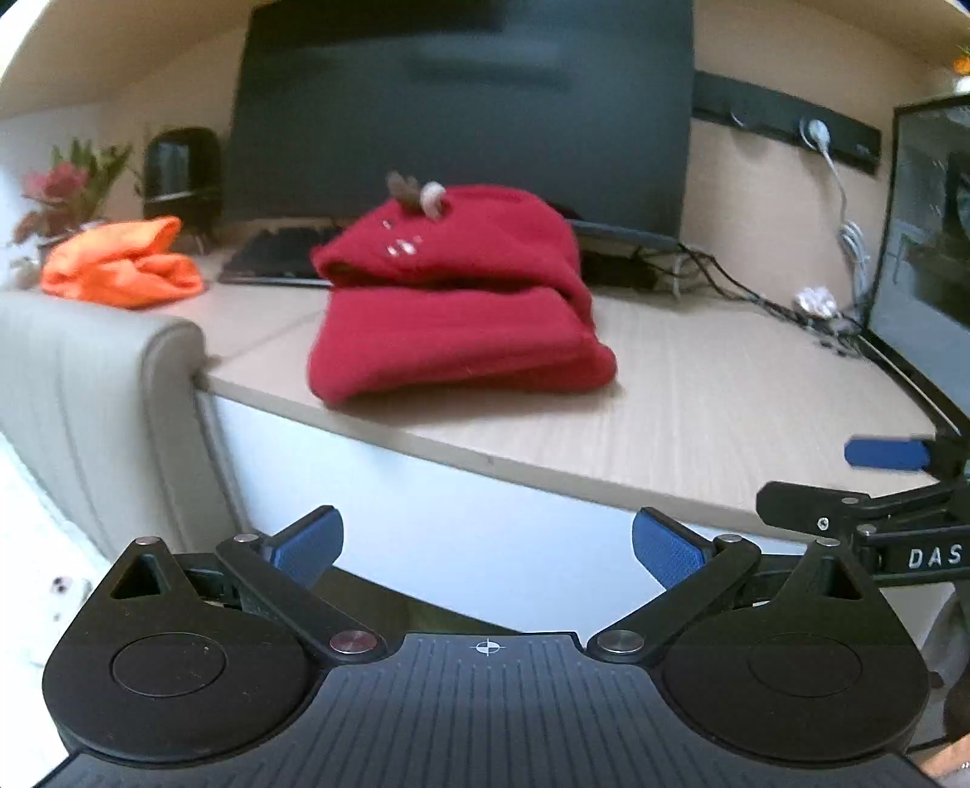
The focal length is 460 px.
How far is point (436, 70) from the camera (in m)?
0.508
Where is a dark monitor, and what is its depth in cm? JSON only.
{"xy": [561, 99], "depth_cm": 48.2}
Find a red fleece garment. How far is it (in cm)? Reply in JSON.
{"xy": [479, 294], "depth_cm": 32.2}
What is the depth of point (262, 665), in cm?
5.1
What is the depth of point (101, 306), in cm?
33.5
